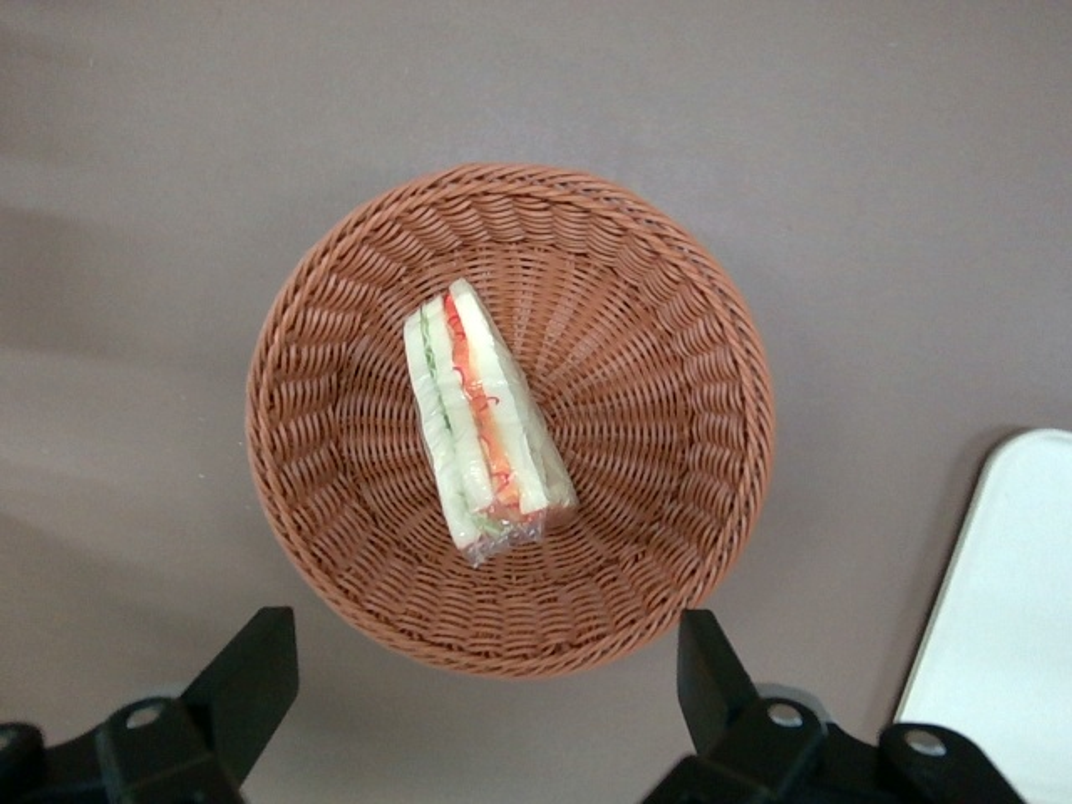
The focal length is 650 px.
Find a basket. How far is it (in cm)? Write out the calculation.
Position in the image: (704, 501)
Opposite edges: (247, 421), (774, 421)
Size in the image = 774 − 247 = 527 px
Actual size ≈ 28.9 cm
Distance = focal length × actual size ÷ size in the image = 650 × 28.9 ÷ 527 = 35.6 cm
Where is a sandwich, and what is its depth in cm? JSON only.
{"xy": [484, 429], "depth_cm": 30.9}
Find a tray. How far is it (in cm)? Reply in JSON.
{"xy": [1004, 637], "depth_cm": 42.9}
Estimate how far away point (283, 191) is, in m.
0.386
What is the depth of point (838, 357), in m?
0.397
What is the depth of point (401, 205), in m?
0.330
